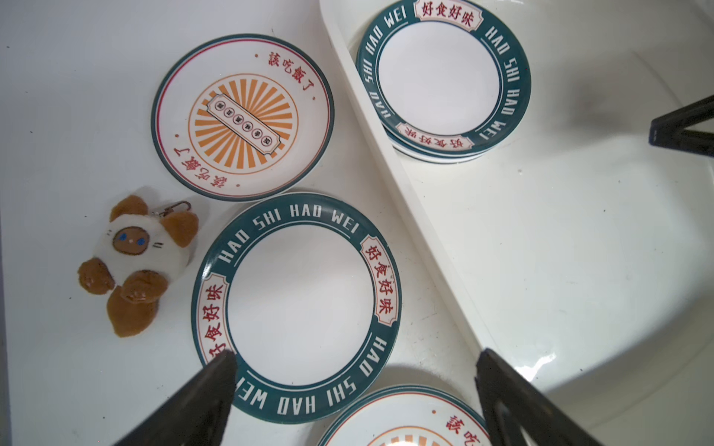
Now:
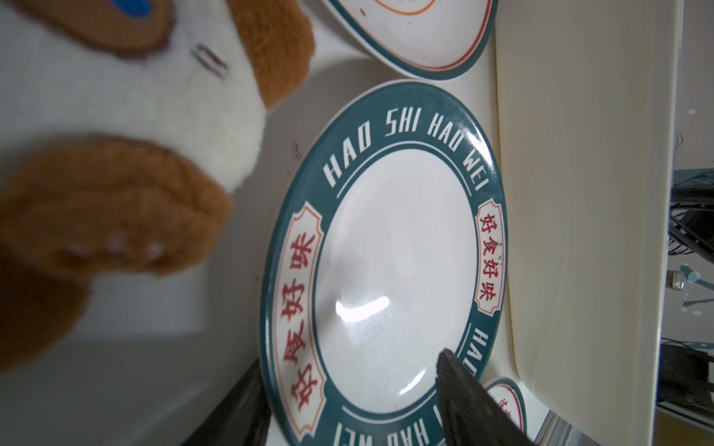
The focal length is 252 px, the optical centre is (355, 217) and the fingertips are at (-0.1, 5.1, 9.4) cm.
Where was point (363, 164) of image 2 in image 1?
[248, 247]
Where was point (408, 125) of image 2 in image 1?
[273, 219]
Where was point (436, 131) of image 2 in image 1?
[297, 213]
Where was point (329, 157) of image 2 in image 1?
[220, 252]
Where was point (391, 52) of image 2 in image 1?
[247, 196]
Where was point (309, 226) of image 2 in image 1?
[217, 281]
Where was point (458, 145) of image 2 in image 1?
[321, 212]
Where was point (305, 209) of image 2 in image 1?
[212, 275]
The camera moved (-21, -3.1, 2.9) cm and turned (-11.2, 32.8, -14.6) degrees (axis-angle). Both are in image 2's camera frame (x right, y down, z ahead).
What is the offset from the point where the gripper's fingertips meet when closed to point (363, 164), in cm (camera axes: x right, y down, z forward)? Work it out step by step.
Same point in image 1: (248, 247)
Lens distortion: small
Without the rotation = (248, 247) rotated by (11.2, -32.8, 14.6) degrees = (-17, 126)
Disparity in x = -17 - 363 = -380 px
Pixels from centre = -17 - 355 = -372 px
Depth = (focal length · move right - pixels from centre · move ahead) / disparity = (252 · (-21) - (-372) · 2.9) / (-380) = (-5292 - (-1078.8)) / (-380) = -4213.2 / (-380) = 11.1 cm
Right of the camera = (x - centre x) · depth / focal length = (363 - 355) · 11.1 / 252 = 0.4 cm
Down from the camera = (y - centre y) · depth / focal length = (164 - 217) · 11.1 / 252 = -2.3 cm
Offset = (right, down, depth) - fingertips = (0.4, -2.3, 11.1) - (-0.1, 5.1, 9.4) = (0.5, -7.4, 1.7) cm
Between the fingers? no
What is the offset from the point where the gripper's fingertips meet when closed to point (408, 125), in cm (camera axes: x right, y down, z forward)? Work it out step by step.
Same point in image 1: (273, 219)
Lens distortion: small
Without the rotation = (273, 219) rotated by (11.2, -32.8, 14.6) degrees = (52, 98)
Disparity in x = 52 - 408 = -356 px
Pixels from centre = 52 - 355 = -303 px
Depth = (focal length · move right - pixels from centre · move ahead) / disparity = (252 · (-21) - (-303) · 2.9) / (-356) = (-5292 - (-878.7)) / (-356) = -4413.3 / (-356) = 12.4 cm
Right of the camera ≈ 2.6 cm
Down from the camera ≈ -4.2 cm
Offset = (right, down, depth) - fingertips = (2.6, -4.2, 12.4) - (-0.1, 5.1, 9.4) = (2.7, -9.3, 3.0) cm
Between the fingers? no
